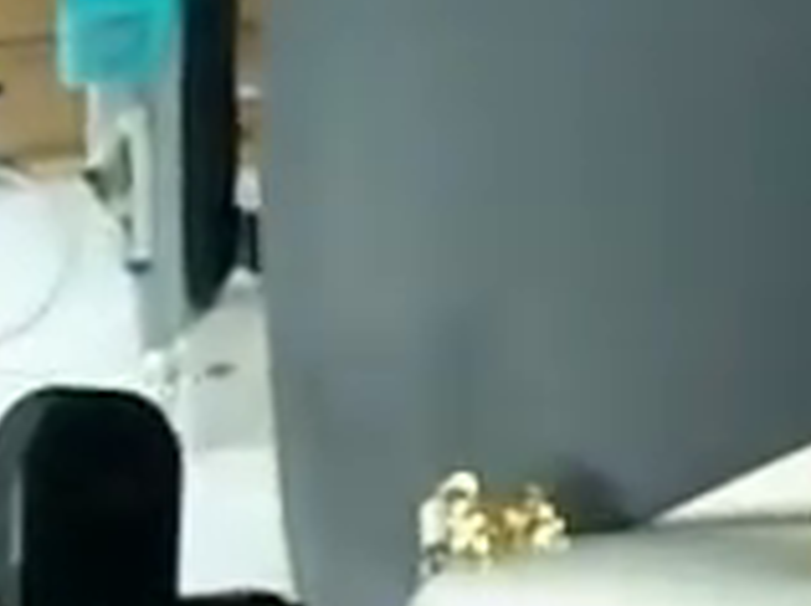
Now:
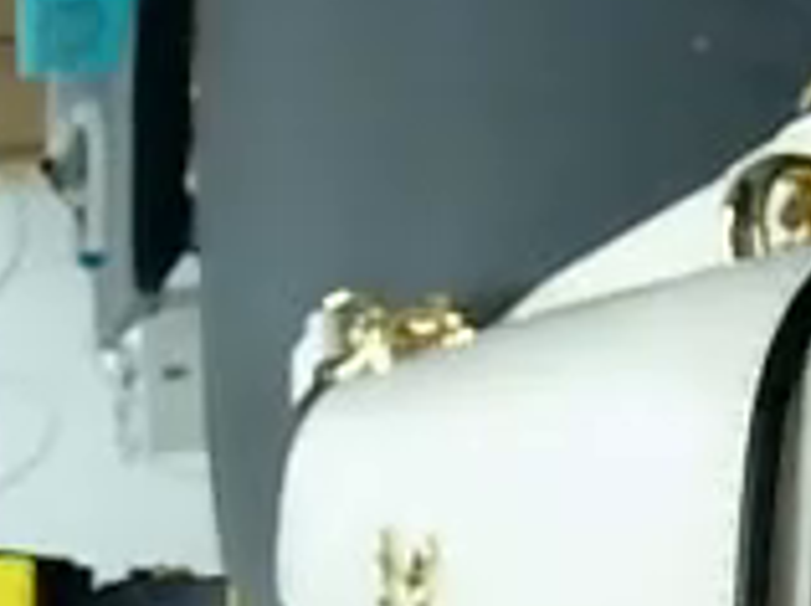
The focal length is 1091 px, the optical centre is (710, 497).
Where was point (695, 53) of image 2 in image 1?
out of view
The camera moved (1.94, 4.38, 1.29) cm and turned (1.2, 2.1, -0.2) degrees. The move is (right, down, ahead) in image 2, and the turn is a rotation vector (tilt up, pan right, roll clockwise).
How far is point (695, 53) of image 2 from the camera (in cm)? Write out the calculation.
Match in image 1: out of view, so can't triangulate
Estimated depth ≈ 19.1 cm
